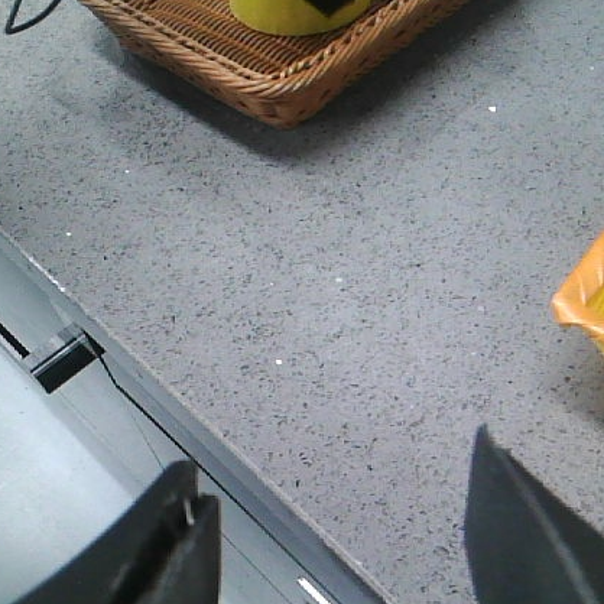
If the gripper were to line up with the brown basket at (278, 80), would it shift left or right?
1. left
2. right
1
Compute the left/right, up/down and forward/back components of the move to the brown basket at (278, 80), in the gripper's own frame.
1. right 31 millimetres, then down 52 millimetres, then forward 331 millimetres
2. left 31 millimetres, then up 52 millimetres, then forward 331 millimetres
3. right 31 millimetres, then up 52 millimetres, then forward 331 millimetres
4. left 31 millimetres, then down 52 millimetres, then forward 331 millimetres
2
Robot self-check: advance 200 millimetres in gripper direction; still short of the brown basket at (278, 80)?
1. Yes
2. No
1
